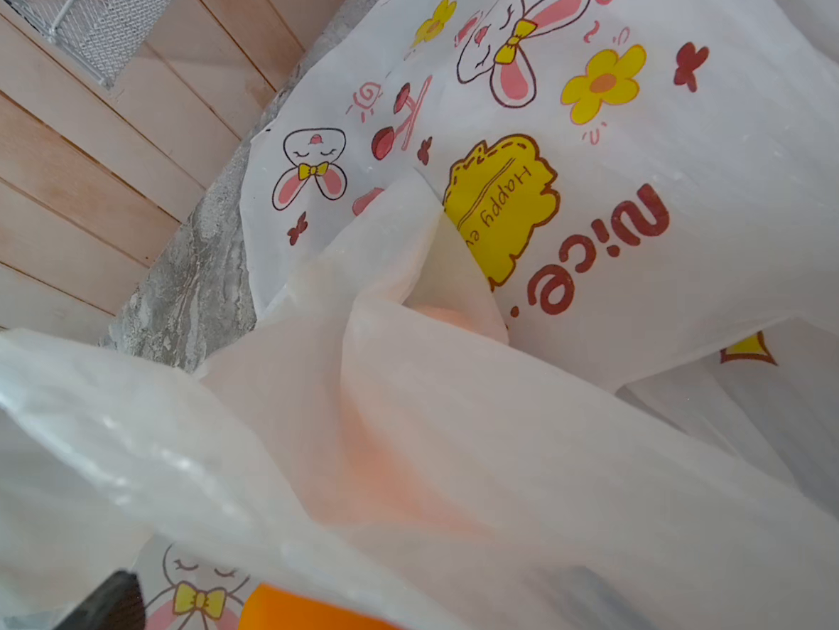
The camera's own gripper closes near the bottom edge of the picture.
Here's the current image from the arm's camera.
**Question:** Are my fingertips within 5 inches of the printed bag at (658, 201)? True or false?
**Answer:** false

